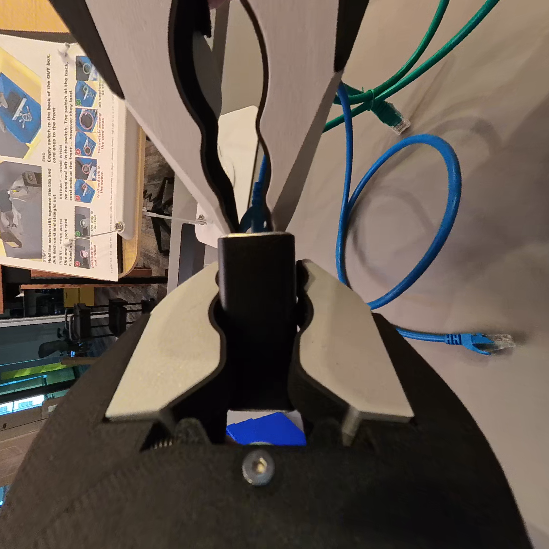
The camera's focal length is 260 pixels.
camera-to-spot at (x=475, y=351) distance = 8.1 inches
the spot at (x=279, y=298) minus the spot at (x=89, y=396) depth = 1.2 inches
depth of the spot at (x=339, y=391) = 2.6 inches
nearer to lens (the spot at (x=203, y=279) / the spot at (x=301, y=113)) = The spot at (x=301, y=113)
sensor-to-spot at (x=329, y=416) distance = 2.6 inches
